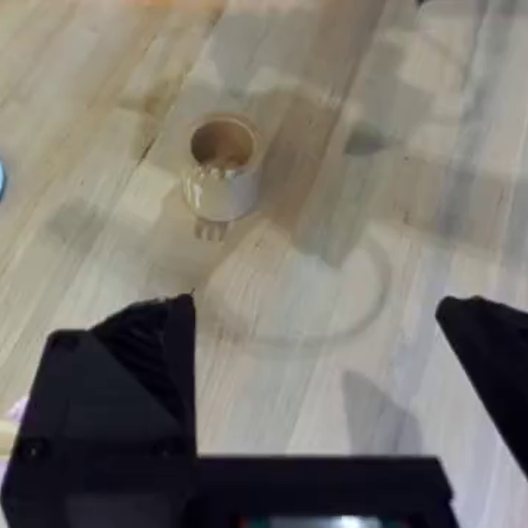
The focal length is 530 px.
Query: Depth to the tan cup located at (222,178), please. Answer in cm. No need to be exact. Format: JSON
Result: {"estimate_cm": 35}
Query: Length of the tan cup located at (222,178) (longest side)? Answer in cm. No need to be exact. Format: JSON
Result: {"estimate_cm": 8}
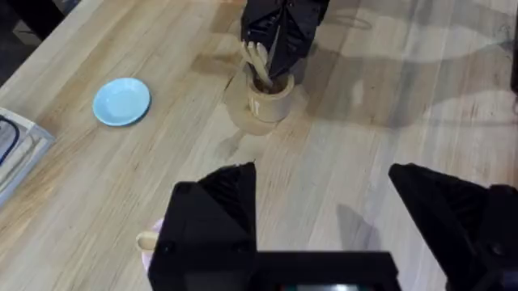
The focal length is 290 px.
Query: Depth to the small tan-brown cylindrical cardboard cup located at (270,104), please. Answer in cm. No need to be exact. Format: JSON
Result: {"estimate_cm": 37}
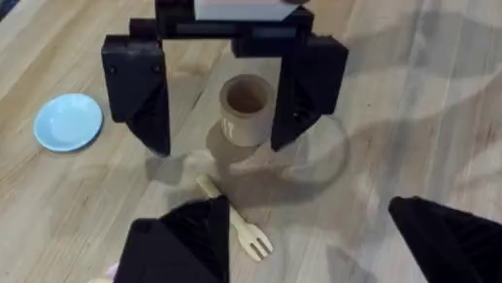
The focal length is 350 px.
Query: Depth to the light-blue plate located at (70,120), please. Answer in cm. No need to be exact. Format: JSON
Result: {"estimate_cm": 42}
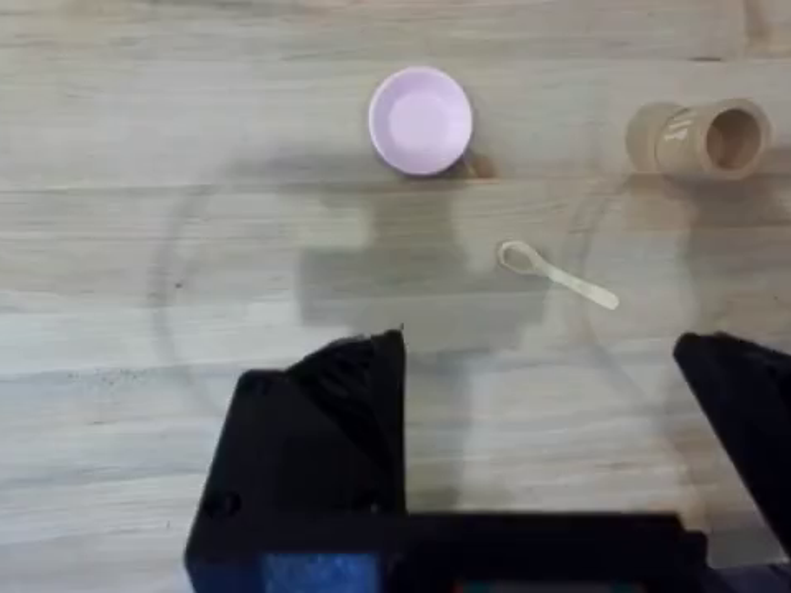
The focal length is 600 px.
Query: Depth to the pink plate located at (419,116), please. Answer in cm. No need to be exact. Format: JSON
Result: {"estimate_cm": 45}
